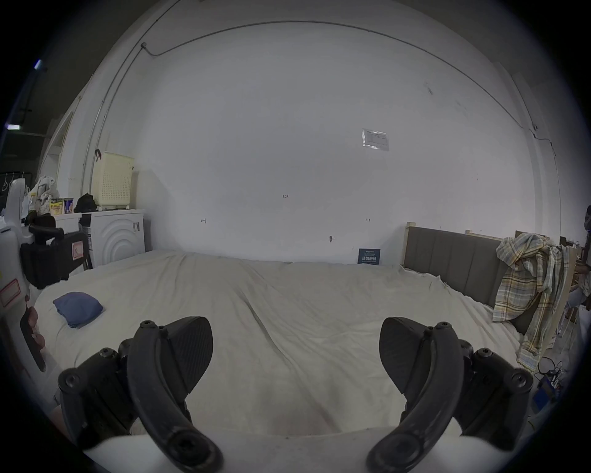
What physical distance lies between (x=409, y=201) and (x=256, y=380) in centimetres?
146.0

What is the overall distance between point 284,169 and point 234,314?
39.42 inches

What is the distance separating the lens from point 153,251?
3.520 feet

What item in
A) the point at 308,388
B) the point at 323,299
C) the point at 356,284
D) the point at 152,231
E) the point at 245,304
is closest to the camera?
the point at 308,388

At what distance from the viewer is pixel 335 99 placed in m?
1.10

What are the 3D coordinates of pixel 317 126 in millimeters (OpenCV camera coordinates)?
(165, -826, 1139)

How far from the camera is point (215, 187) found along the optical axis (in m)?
1.21

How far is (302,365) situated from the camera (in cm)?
32.9

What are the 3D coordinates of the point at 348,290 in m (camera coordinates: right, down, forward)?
(0.237, 0.240, 0.739)

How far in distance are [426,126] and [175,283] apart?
7.113 feet

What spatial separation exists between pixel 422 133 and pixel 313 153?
1.05 metres

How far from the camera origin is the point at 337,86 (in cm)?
108.1

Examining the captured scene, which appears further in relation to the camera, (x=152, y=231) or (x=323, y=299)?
(x=152, y=231)

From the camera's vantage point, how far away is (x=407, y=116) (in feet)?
3.58

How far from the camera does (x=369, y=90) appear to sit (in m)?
1.07

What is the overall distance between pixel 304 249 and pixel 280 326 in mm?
807

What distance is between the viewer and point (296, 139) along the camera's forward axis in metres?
1.16

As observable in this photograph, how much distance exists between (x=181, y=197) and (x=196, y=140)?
49.8 cm

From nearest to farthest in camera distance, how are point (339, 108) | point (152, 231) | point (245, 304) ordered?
point (245, 304), point (339, 108), point (152, 231)

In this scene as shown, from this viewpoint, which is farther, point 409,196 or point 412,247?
point 409,196

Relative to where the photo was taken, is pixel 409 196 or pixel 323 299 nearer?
pixel 323 299

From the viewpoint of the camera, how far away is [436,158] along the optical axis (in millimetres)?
1123

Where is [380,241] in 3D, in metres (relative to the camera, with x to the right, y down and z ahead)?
(0.643, 0.034, 1.227)
